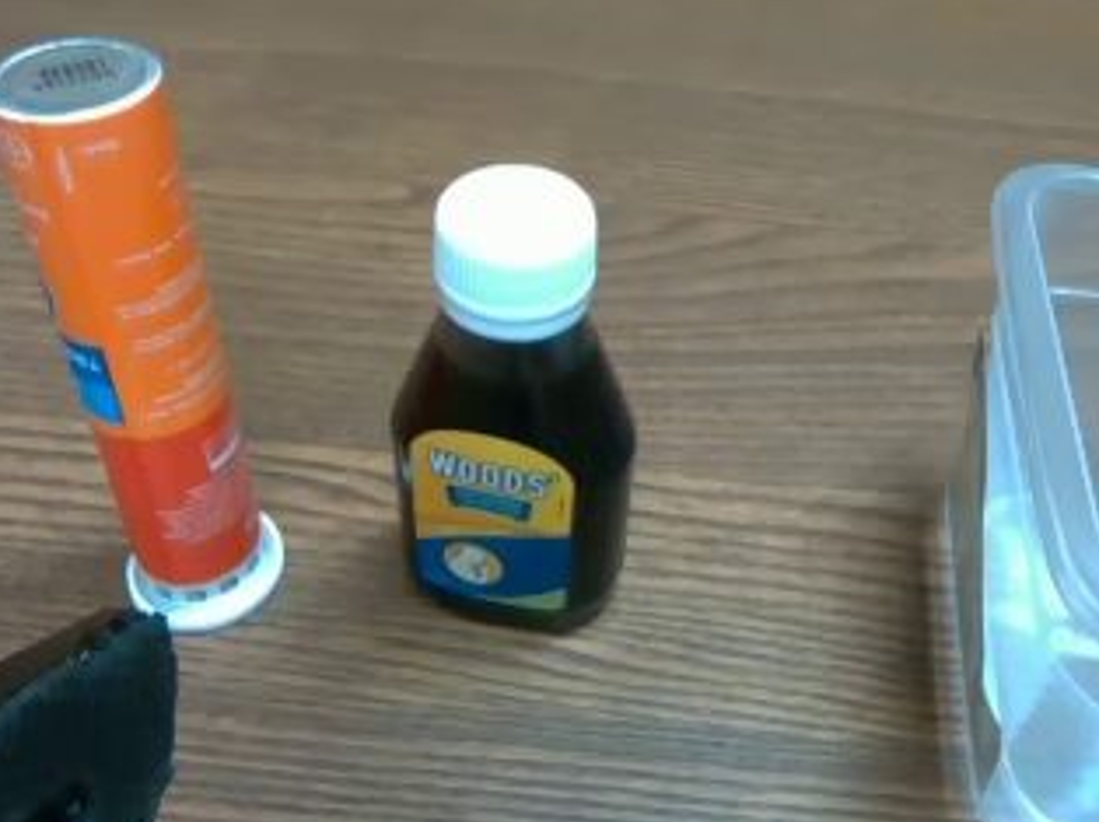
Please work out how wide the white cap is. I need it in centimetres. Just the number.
2.8
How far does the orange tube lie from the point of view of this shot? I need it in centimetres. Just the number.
19.8
